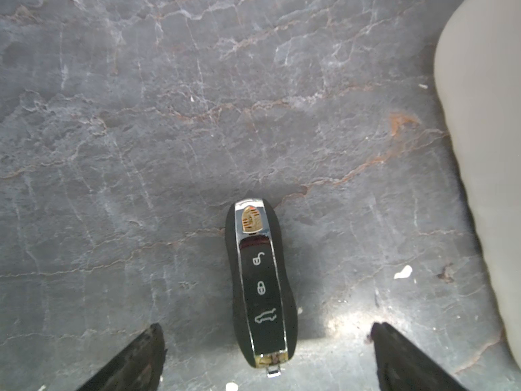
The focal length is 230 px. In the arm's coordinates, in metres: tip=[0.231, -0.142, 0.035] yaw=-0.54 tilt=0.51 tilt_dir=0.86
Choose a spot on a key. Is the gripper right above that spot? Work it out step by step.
Key: at (260, 281)
Going straight down, the gripper lands at: (265, 319)
Error right in the picture ~ -0.002 m
Error up in the picture ~ 0.016 m
Picture right, in the arm's axes = (cos(yaw), sin(yaw)) = (cos(-0.54), sin(-0.54)) = (0.858, -0.514)
Picture up, in the arm's axes = (-sin(yaw), cos(yaw)) = (0.514, 0.858)
Move = error right * picture right + error up * picture up = -0.002 * (0.858, -0.514) + 0.016 * (0.514, 0.858) = (0.007, 0.015) m
Goal = tip + move = (0.231, -0.142) + (0.007, 0.015) = (0.238, -0.127) m
Distance to move = sqrt(0.007**2 + 0.015**2) = 0.017 m
Lined up (within 0.02 m)? 0.017 < 0.02, so yes
